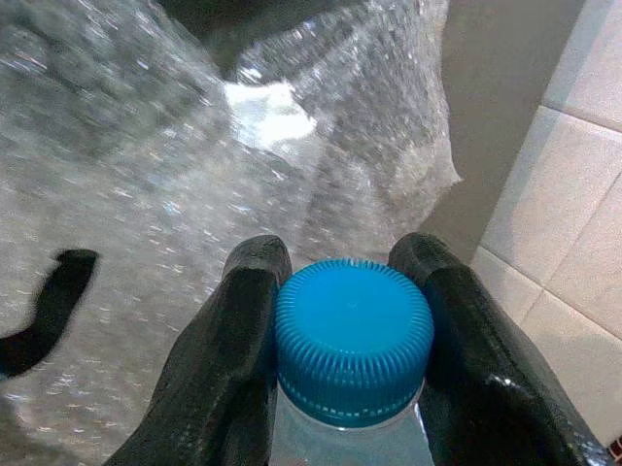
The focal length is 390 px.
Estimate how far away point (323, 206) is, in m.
0.189
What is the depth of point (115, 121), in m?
0.126
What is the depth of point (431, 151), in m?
0.266
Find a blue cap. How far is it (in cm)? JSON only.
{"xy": [355, 327], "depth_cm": 6.7}
